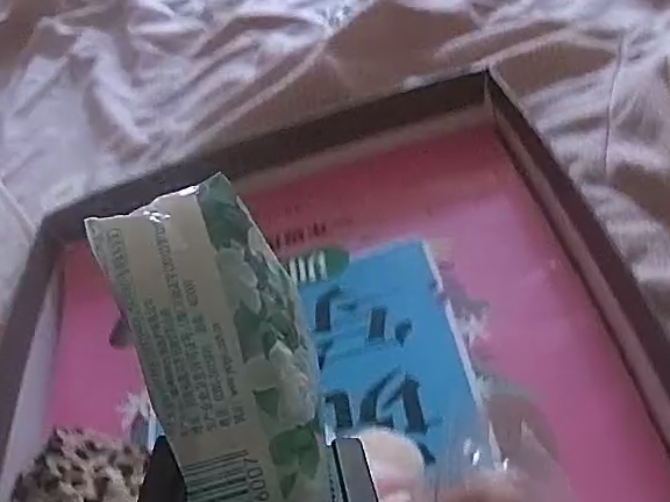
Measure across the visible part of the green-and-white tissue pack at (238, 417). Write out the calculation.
Real span ≈ 2.3 cm
Edge pixels: (166, 435), (319, 398)
Span in pixels = √((319 − 166)² + (435 − 398)²) = 157 px
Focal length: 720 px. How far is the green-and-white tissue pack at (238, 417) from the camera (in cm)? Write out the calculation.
Distance = focal length × real span ÷ span in pixels = 720 × 2.3 ÷ 157 = 10.5 cm
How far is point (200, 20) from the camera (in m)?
0.556
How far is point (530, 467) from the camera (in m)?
0.190
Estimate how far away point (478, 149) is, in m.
0.296
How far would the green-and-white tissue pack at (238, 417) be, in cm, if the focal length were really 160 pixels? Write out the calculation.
Distance = focal length × real span ÷ span in pixels = 160 × 2.3 ÷ 157 = 2.3 cm
